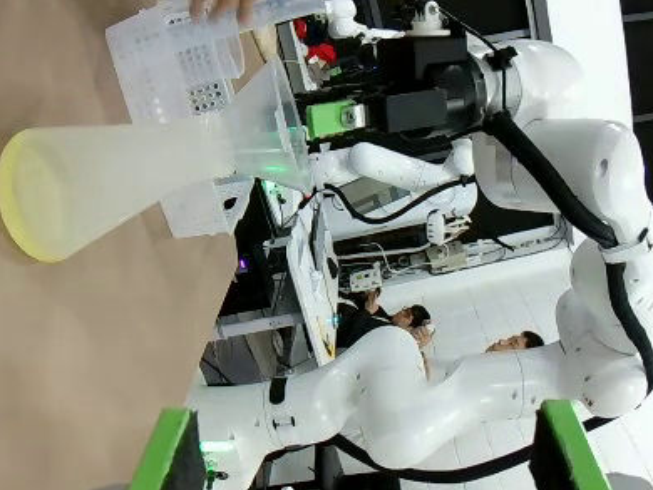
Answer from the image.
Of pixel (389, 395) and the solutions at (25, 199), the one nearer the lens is the solutions at (25, 199).
